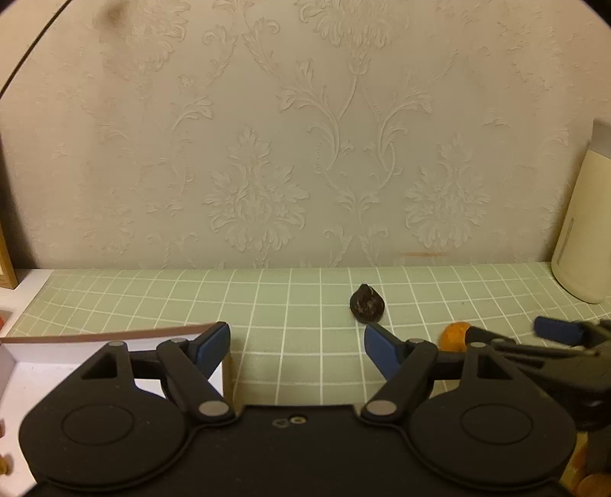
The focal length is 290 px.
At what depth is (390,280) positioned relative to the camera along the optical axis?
1.140ft

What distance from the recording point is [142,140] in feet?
1.027

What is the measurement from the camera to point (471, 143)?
300 millimetres

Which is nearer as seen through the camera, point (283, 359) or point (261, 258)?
point (283, 359)

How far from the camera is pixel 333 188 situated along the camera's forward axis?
13.65 inches

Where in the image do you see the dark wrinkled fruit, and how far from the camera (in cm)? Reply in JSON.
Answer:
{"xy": [367, 303], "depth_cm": 28.7}

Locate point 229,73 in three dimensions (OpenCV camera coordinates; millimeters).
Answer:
(-82, -215, 273)

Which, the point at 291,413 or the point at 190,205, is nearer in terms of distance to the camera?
the point at 291,413

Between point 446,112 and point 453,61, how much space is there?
0.070m

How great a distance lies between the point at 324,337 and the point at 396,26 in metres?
0.361

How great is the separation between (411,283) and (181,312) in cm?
28.3

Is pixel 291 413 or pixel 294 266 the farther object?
pixel 294 266

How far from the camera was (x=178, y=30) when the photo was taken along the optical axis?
0.237 meters

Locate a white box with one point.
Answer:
[46,367]

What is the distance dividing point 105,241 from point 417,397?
488 millimetres

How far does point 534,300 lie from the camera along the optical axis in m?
0.290

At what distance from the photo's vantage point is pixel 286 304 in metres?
0.322

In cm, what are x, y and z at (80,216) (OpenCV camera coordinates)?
(-36.9, -7.2, 37.0)

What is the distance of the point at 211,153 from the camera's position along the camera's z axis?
32.6 cm
